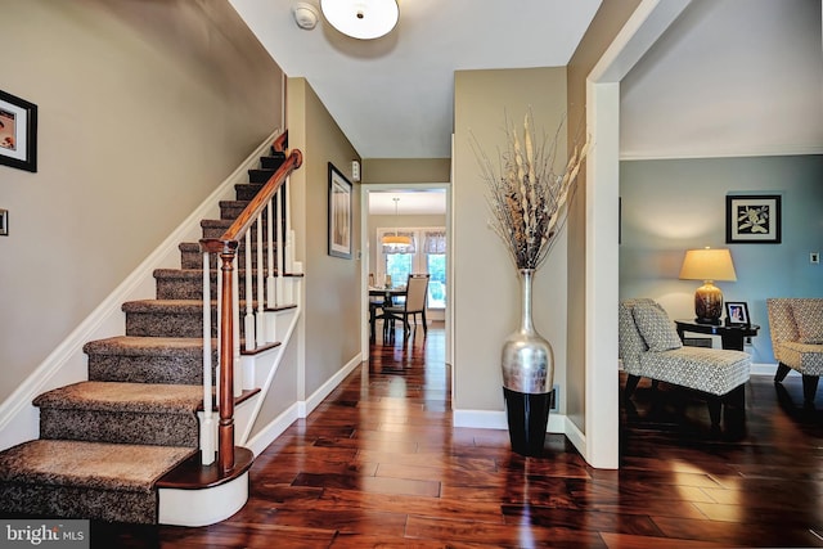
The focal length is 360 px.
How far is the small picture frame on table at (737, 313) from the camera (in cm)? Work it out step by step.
Edge pixels: (725, 318), (750, 318)
Actual span ≈ 26.2 cm
Span in pixels = 750 - 725 = 25 px
Distance = focal length × actual span / span in pixels = 360 × 26.2 / 25 = 377.3 cm
